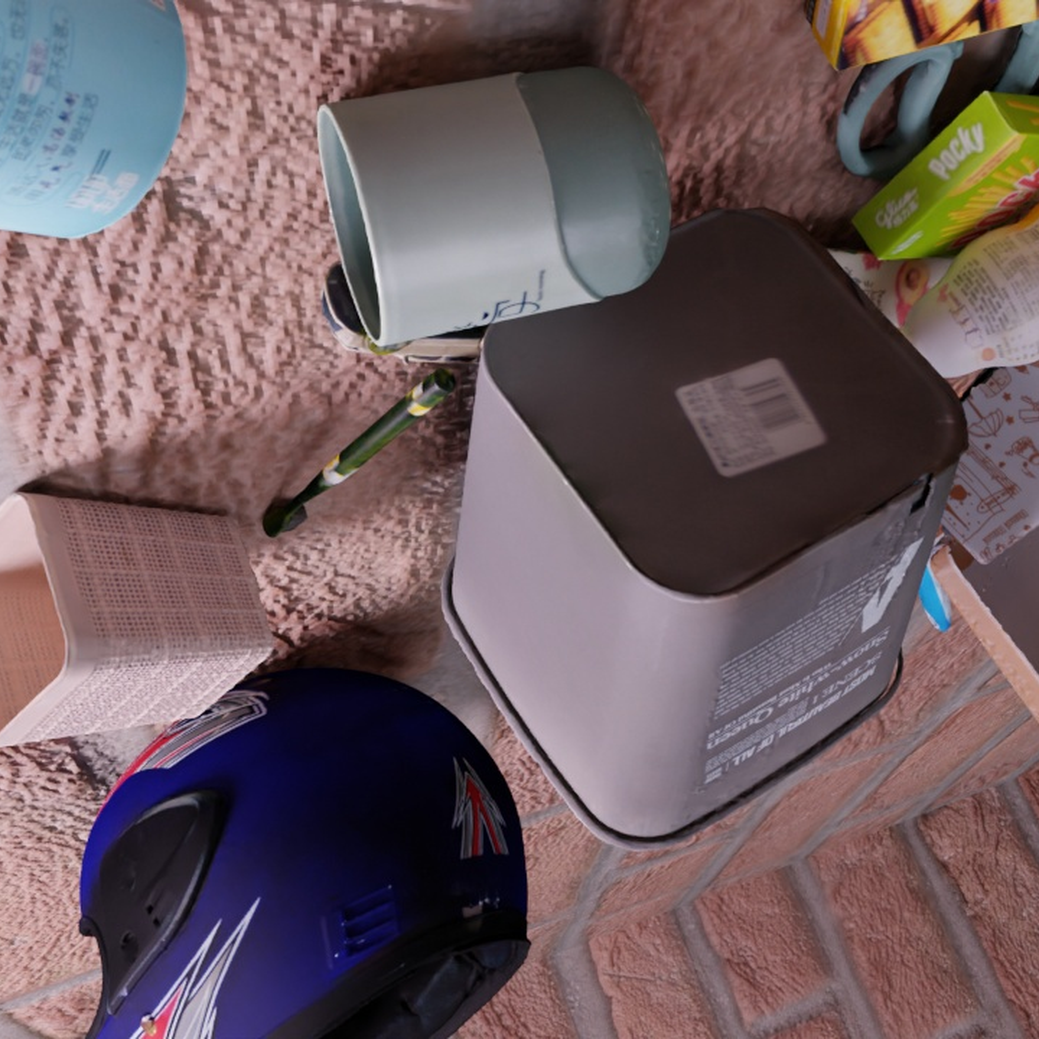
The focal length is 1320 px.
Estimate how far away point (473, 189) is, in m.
0.44
